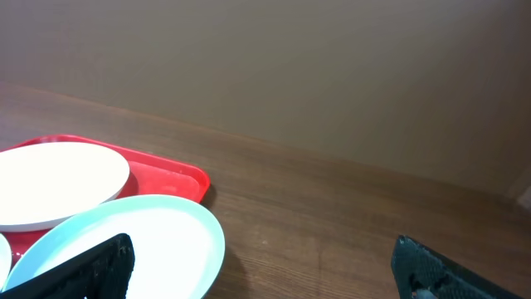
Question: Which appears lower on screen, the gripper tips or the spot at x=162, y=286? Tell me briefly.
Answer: The spot at x=162, y=286 is lower in the picture.

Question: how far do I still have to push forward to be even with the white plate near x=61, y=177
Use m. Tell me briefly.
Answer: I'd say 0.243 metres.

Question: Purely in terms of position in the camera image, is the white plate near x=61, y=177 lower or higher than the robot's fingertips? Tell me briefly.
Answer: In the camera image, the white plate near x=61, y=177 appears higher than the robot's fingertips.

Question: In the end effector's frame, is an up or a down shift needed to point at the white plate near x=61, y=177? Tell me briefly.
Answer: The gripper should go down.

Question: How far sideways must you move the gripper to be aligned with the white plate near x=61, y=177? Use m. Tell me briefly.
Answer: For the white plate near x=61, y=177: 0.279 metres left.

